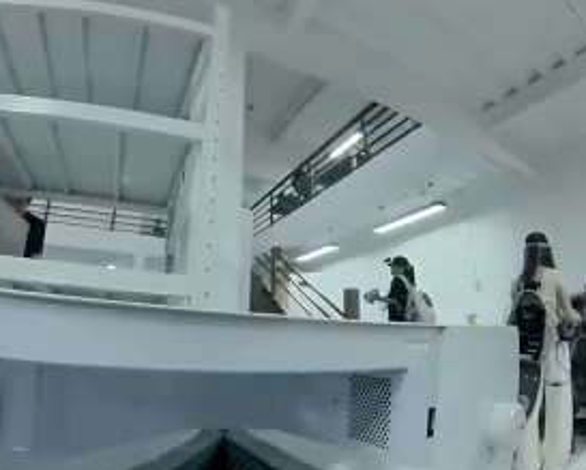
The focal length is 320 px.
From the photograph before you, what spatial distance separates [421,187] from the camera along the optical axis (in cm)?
422.9

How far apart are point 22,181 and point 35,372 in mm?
1071

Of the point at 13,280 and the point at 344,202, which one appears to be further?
the point at 344,202

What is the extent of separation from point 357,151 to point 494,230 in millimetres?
2052

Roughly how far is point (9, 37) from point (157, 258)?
4881mm

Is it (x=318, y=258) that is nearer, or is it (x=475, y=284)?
(x=475, y=284)

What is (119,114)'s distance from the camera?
0.731 metres

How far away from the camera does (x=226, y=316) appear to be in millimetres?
160

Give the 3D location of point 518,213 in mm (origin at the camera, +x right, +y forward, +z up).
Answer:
(2614, 3571, 297)

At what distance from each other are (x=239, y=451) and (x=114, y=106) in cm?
152.9

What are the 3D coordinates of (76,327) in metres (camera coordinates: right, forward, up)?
(-0.096, 0.120, -0.040)

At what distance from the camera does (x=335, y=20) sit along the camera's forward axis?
2.021 meters

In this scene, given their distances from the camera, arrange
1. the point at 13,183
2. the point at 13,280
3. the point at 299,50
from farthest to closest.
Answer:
the point at 299,50 > the point at 13,183 > the point at 13,280

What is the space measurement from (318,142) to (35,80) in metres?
4.411

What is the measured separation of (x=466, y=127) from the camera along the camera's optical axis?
280.8 centimetres

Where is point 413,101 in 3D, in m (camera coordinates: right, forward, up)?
(0.941, 2.474, 1.025)

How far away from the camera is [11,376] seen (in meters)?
0.229

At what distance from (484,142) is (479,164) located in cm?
77.9

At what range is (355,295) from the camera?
3.972 m

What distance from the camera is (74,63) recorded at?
98.5cm

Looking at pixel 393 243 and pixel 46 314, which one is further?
pixel 393 243

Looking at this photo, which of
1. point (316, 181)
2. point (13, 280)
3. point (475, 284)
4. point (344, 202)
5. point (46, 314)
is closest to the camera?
point (46, 314)

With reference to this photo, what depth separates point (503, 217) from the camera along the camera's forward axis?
3.715 m
